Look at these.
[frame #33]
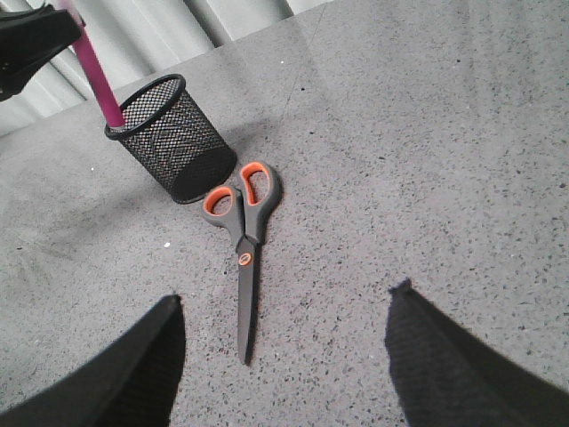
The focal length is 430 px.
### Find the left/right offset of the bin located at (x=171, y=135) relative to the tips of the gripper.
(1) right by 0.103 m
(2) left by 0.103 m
(2)

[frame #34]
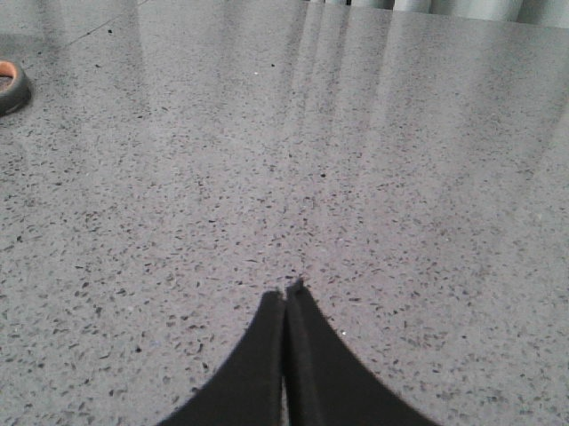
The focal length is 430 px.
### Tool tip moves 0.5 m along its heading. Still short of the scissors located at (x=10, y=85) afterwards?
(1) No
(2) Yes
(1)

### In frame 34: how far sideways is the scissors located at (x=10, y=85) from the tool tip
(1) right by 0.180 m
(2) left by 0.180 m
(2)

